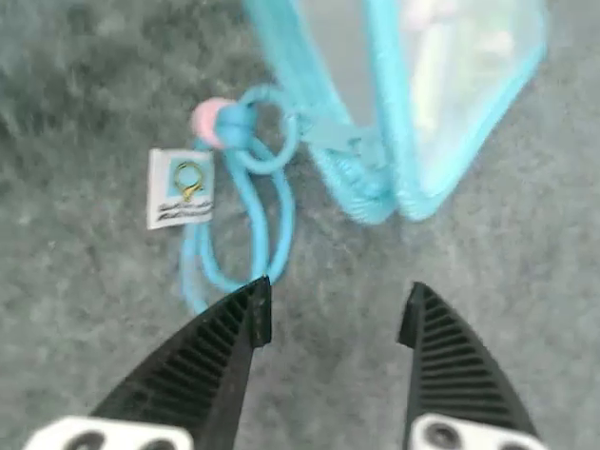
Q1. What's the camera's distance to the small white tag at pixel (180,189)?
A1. 17.7 centimetres

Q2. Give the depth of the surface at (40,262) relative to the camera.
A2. 16.0 centimetres

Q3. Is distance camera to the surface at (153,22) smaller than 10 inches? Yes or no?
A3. Yes

